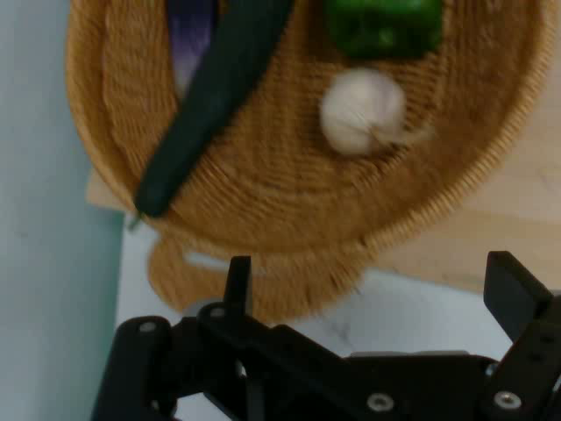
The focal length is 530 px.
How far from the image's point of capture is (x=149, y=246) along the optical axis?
399 mm

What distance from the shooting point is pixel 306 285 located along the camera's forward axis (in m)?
0.333

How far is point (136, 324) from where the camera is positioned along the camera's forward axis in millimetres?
134

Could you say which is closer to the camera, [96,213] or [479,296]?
[479,296]

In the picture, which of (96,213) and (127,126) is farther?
(96,213)

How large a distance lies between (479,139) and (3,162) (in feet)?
1.115

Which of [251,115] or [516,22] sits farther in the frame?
[251,115]

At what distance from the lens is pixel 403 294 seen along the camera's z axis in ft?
1.071

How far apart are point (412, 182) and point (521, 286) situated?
0.153 meters

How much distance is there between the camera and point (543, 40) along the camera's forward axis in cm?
24.6

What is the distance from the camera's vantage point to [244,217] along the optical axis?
324 mm

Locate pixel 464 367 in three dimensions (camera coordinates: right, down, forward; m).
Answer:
(0.039, 0.034, 0.114)

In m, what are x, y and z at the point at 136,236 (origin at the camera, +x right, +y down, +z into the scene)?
(-0.111, 0.020, 0.407)

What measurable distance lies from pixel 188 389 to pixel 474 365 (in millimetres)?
68

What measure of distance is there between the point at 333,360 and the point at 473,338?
23.2cm

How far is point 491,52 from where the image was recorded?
0.289 metres

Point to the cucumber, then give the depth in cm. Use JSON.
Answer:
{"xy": [215, 97], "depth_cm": 29.4}

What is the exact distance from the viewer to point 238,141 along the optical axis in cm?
34.0
